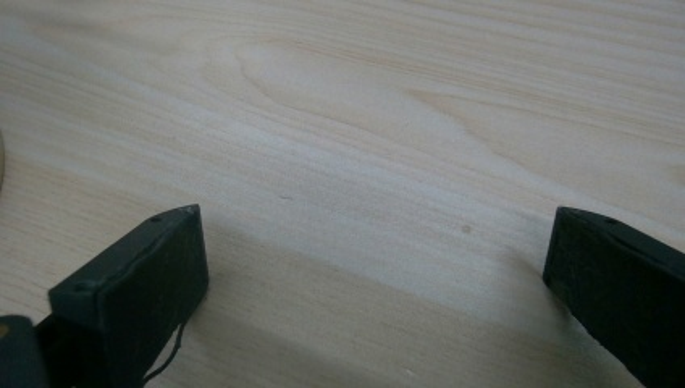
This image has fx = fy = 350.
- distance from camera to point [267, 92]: 12.9cm.
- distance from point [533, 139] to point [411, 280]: 6.6cm.
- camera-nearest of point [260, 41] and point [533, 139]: Point [533, 139].
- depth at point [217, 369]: 8.8cm.
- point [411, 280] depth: 9.7cm.
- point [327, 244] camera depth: 10.2cm.
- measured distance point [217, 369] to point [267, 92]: 9.1cm.
